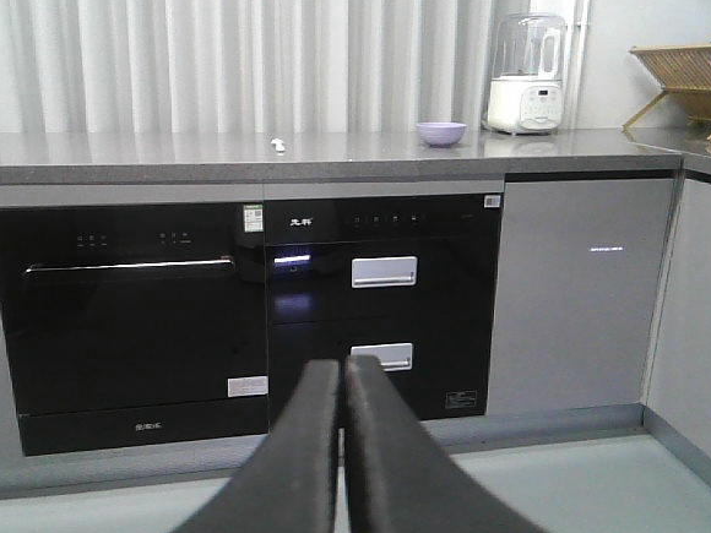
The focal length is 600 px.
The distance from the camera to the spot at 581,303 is 1.6 metres.
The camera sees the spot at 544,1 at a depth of 2.0 metres.
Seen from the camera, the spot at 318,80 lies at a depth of 2.0 metres.
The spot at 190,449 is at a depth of 1.6 metres.
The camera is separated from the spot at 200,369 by 1.5 metres.
